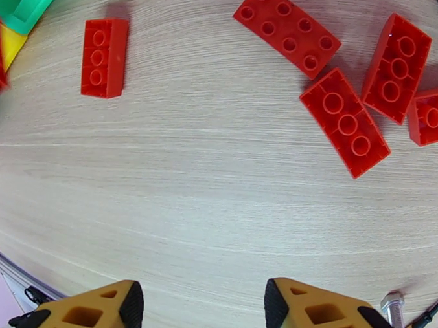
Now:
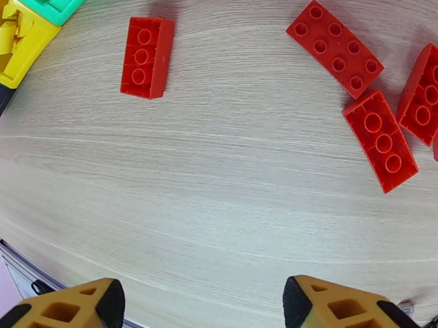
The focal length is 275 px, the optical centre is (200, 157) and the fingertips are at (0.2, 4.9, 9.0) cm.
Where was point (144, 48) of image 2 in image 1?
[99, 49]
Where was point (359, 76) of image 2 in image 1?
[313, 54]
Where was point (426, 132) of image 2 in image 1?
[396, 110]
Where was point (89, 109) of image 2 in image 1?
[58, 113]
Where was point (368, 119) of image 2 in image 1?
[327, 99]
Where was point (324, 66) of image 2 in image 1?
[275, 48]
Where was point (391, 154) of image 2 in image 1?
[357, 136]
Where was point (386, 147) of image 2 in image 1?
[351, 129]
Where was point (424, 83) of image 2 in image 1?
[389, 57]
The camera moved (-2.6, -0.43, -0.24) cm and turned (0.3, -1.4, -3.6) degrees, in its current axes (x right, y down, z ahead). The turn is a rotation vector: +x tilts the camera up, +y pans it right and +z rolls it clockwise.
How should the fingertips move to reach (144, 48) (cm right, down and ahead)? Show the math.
In image 1: (99, 49)
Lens distortion: too large to triangulate
Depth by eye ≈ 19.7 cm
Right of the camera ≈ -4.3 cm
Down from the camera ≈ -8.5 cm
From the fingertips = (right, down, depth) − fingertips = (-4.3, -8.5, 19.7) − (0.2, 4.9, 9.0) = (-4.5, -13.4, 10.7) cm
Between the fingers? no
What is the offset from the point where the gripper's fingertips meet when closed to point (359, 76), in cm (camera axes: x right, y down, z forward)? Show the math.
In image 1: (313, 54)
Lens distortion: too large to triangulate
Depth by eye ≈ 14.3 cm
Right of the camera ≈ 10.0 cm
Down from the camera ≈ -5.1 cm
From the fingertips = (right, down, depth) − fingertips = (10.0, -5.1, 14.3) − (0.2, 4.9, 9.0) = (9.8, -10.0, 5.3) cm
Between the fingers? no
